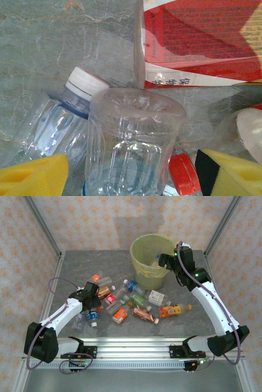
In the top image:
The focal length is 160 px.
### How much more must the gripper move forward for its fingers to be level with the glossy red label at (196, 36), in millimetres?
Close to 32 millimetres.

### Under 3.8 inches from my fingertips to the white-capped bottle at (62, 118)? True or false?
true

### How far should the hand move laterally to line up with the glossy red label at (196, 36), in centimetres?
3.8 centimetres to the right, approximately.

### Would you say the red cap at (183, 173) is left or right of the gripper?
It's right for the red cap at (183, 173).

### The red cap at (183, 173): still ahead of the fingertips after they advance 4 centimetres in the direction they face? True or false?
false

